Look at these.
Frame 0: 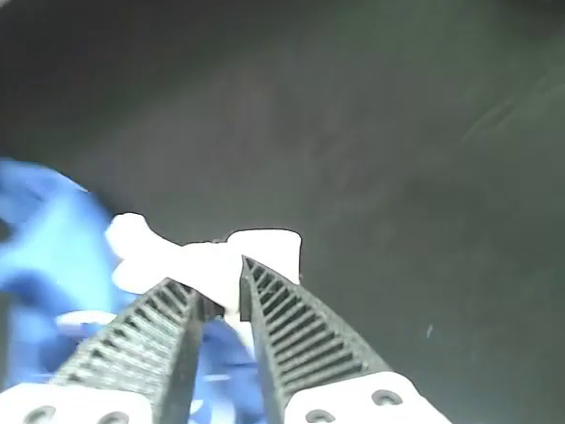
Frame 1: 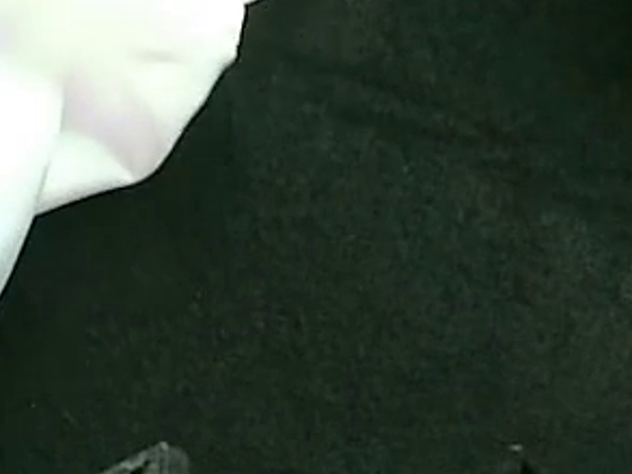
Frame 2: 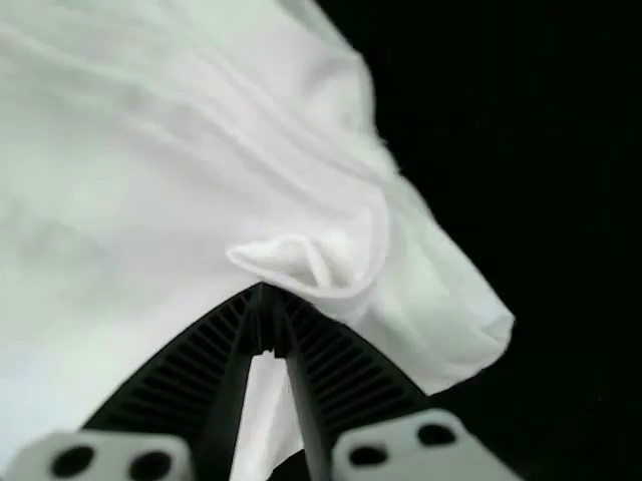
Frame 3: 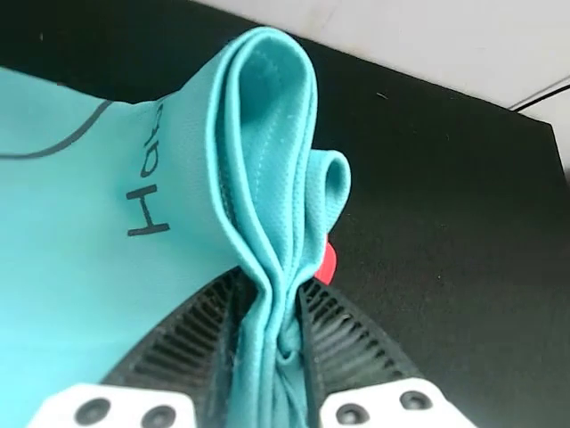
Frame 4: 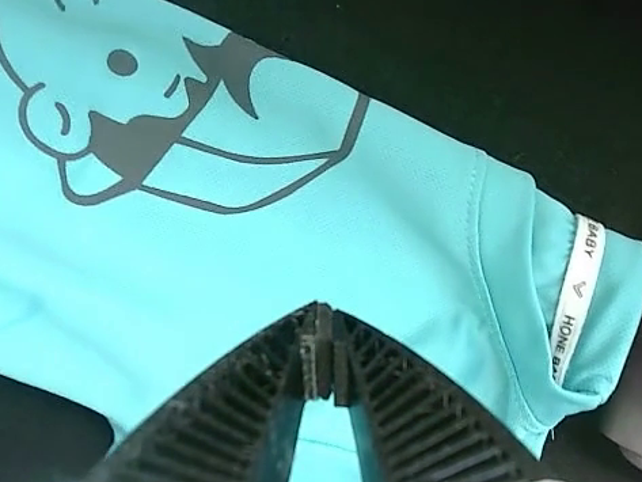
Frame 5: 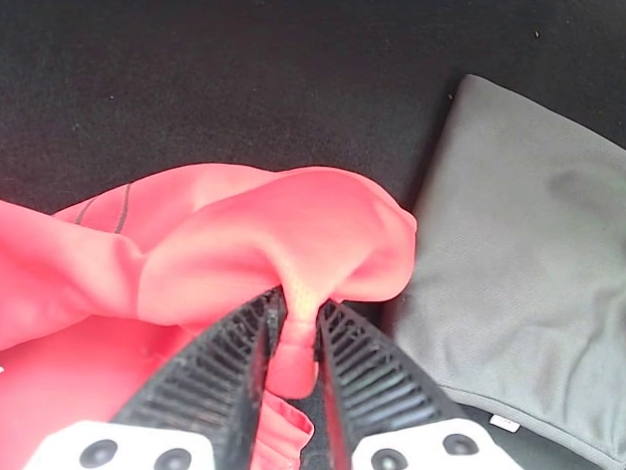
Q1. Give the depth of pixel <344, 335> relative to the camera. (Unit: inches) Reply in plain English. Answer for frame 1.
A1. Somewhere near 8.7 in.

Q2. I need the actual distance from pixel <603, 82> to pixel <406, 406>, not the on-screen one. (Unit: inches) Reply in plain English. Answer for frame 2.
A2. They're about 3.4 in apart.

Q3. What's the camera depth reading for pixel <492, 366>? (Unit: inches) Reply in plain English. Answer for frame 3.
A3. It's 9.9 in away.

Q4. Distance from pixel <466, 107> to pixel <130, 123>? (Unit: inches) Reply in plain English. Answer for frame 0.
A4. Roughly 9.8 in in a straight line.

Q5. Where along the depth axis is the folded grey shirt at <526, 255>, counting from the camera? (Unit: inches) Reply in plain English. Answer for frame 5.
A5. Around 8.8 in.

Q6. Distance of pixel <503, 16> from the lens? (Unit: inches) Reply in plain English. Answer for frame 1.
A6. The camera is 9.6 in from pixel <503, 16>.

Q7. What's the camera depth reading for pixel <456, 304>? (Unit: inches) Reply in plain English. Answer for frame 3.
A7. 10.1 in or so.

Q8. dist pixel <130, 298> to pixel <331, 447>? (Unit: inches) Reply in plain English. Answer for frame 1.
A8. Estimated: 2.2 in.

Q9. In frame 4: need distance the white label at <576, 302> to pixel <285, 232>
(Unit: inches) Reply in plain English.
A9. Straight line: 4.3 in.

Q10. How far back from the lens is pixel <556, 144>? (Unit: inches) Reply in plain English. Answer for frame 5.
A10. 9.4 in or so.

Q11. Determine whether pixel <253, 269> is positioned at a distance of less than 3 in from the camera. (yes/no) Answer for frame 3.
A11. No

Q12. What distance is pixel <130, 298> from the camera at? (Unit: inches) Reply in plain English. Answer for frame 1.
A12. 8.5 in.

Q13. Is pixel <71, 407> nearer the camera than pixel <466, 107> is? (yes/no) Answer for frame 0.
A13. Yes

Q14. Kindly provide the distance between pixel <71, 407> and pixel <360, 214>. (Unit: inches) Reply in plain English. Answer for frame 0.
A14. Just about 9.9 in.

